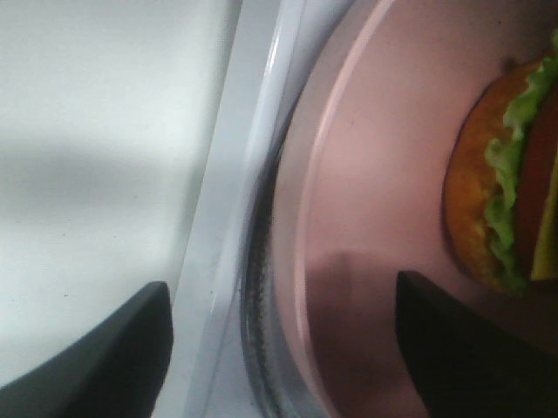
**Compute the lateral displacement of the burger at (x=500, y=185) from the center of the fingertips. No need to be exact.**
8 cm to the right, approximately.

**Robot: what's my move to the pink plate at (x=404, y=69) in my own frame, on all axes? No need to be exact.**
It needs 5 cm to the right, 6 cm up and 6 cm forward.

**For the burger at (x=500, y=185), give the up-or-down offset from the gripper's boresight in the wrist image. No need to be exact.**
2 cm up.

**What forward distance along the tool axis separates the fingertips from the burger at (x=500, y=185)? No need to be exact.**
Close to 4 cm.

